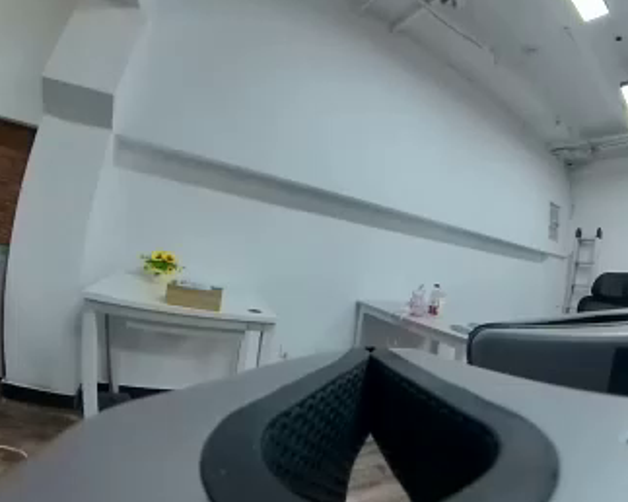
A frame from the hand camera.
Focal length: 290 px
**Is the camera more than 0.9 m away from pixel (366, 90)? True or false?**
True

**Is the camera more than 1 m away from pixel (395, 59)? True or false?**
True

**Is the camera more than 1.9 m away from pixel (527, 203)? True or false?**
True

**Is the camera more than 3 m away from pixel (150, 162)? True or false?**
False

**Is the camera more than 5.4 m away from pixel (603, 230)? True or false?**
False

**Is the camera more than 1.2 m away from pixel (564, 45)? True or false?**
True

**How far do you reckon pixel (395, 59) is from pixel (564, 45) (meters)?**
1.73

**What's the as-the-crow-flies distance from pixel (150, 162) to pixel (366, 90) (meters)?**
1.50

